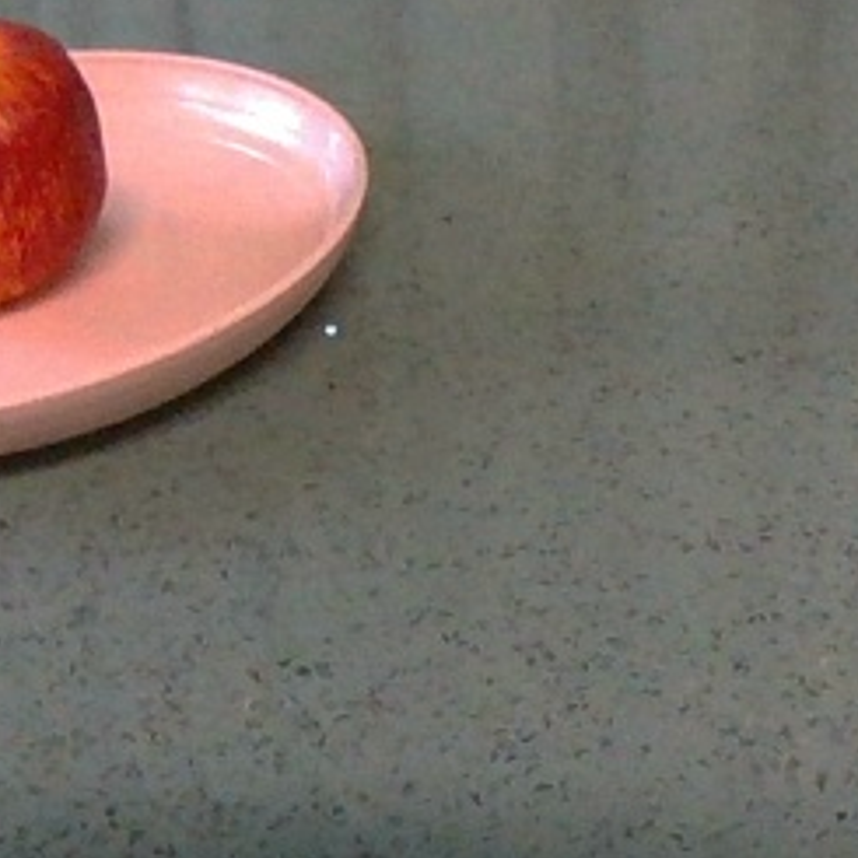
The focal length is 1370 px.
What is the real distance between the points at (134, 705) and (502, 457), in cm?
9.7
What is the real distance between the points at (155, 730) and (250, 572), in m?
0.042
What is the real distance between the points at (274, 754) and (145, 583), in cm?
5.5
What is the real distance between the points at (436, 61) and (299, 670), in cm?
30.6
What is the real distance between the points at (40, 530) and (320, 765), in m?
0.092
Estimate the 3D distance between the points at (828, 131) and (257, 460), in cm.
23.8
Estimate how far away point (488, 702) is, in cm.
25.0
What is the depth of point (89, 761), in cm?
23.9
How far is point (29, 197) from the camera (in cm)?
32.2
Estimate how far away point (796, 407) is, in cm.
32.5
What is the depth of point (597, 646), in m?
0.262
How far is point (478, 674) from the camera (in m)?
0.256
